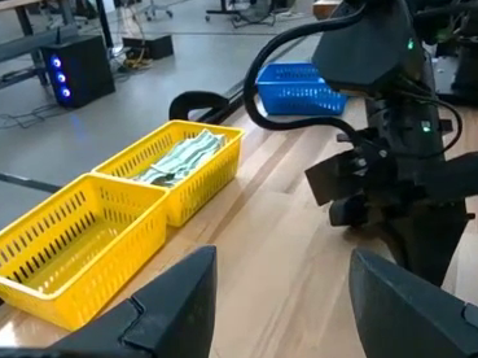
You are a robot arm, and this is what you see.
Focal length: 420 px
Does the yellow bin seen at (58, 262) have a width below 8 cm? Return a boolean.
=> false
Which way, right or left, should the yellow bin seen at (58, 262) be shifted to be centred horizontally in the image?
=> right
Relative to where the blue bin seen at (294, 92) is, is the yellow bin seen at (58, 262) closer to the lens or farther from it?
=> closer
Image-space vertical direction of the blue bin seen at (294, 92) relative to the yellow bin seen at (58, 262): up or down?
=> up
